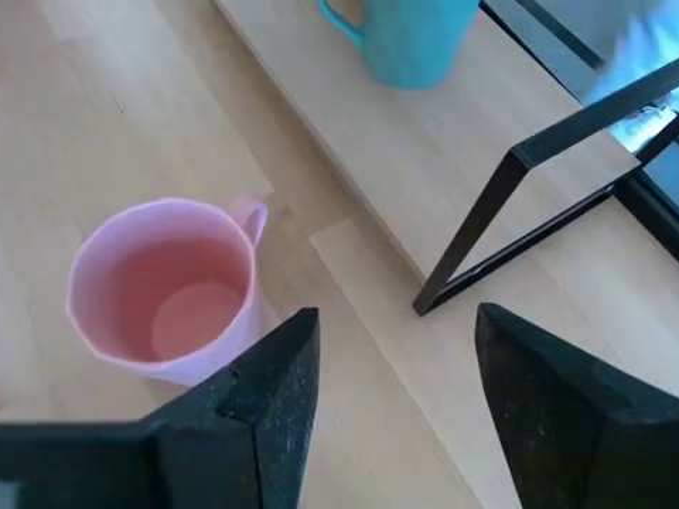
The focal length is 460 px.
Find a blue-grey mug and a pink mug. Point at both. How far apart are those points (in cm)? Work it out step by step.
Blue-grey mug: pixel (408, 34), depth ≈ 31.7 cm
Pink mug: pixel (163, 310), depth ≈ 30.8 cm
Gap across the image ≈ 25.0 cm
Depth gap = 31.7 − 30.8 = 0.9 cm
Distance = √(gap across the image² + depth gap²) = √(25.0² + 0.9²) = 25.0 cm
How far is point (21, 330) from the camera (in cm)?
29.7
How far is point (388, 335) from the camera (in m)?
0.32
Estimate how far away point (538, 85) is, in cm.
36.6
